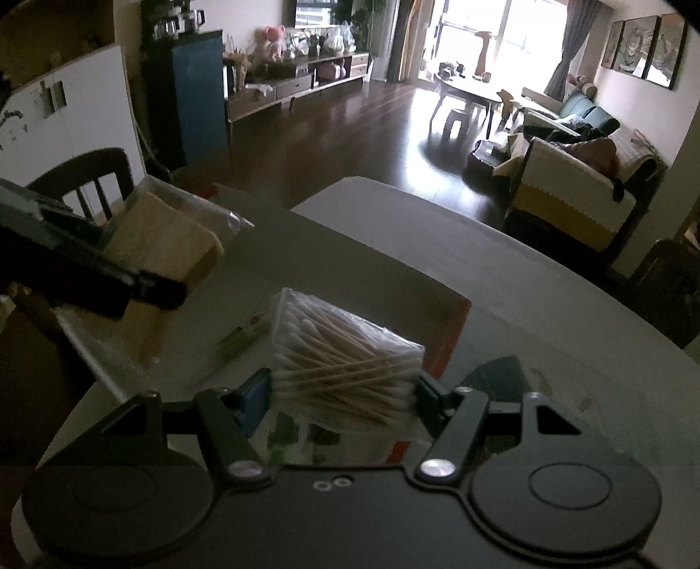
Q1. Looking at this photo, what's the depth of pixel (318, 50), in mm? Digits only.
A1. 2566

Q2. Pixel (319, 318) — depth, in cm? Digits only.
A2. 13.8

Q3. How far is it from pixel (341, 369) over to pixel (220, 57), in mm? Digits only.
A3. 2255

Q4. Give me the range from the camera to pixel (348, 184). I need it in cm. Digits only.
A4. 51.5

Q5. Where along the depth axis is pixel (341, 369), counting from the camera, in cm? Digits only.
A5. 12.3

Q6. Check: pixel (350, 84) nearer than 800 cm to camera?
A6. yes

